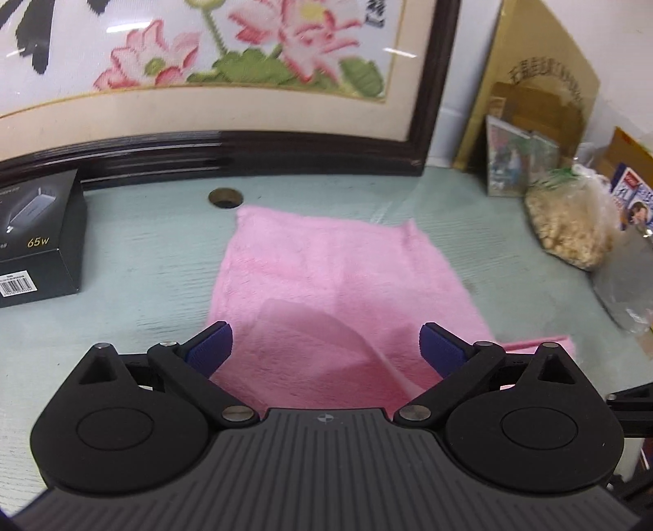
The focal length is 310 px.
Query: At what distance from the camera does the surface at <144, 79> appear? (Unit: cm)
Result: ~20.9 cm
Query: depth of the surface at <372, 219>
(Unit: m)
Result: ~0.316 m
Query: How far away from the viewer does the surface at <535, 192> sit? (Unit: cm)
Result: ~46.6 cm
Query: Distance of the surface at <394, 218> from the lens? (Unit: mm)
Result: ~330 mm
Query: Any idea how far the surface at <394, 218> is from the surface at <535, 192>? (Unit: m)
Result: ~0.349 m
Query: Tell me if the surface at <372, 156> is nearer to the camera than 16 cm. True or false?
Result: False
